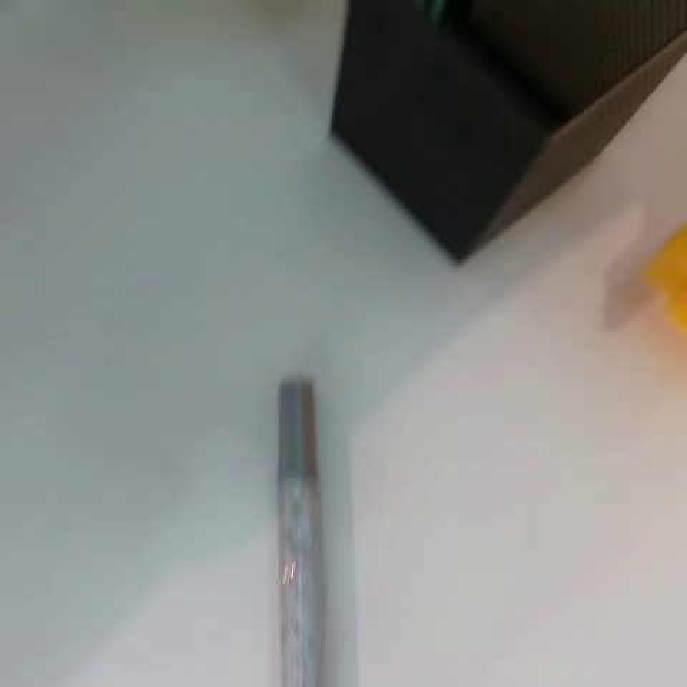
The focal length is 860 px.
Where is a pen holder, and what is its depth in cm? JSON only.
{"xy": [488, 116], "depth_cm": 22.3}
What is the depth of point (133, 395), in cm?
30.5
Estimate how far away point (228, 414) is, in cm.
30.3
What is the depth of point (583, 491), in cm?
29.4
